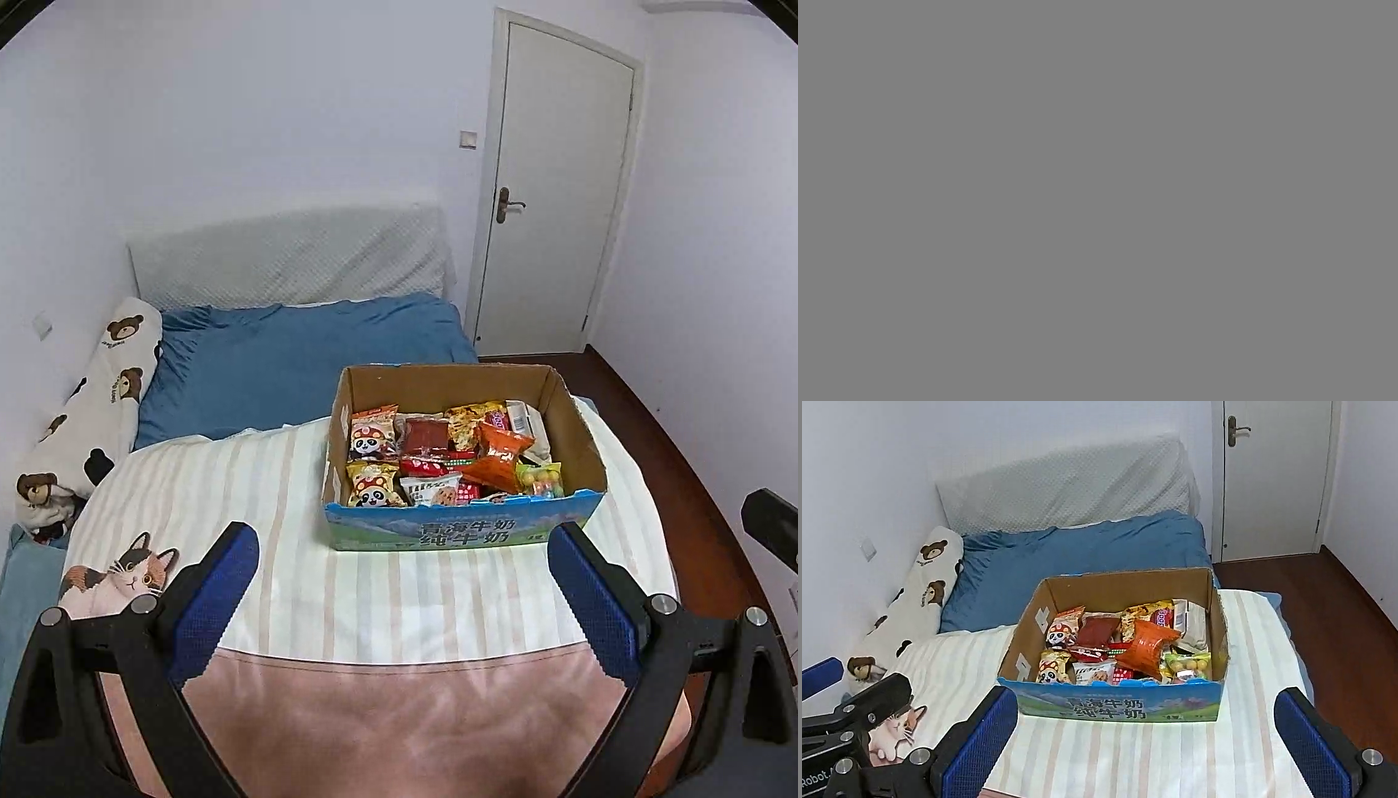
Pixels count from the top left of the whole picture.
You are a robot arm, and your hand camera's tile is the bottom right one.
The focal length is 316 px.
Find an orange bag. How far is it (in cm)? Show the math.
Location: (1147, 648)
Edges: (1136, 671), (1158, 624)
Apparent size = √((1158 - 1136)² + (671 - 624)²) = 52 px
Real size ≈ 8.9 cm
Distance = focal length × real size / apparent size = 316 × 8.9 / 52 = 54.1 cm
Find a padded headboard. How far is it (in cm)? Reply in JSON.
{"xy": [1066, 487], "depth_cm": 174.2}
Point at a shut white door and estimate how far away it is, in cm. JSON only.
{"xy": [1274, 416], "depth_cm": 144.3}
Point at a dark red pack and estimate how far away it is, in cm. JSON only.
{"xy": [1098, 630], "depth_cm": 58.1}
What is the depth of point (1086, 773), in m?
0.43
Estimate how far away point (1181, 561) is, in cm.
158.9
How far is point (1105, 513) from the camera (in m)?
1.86
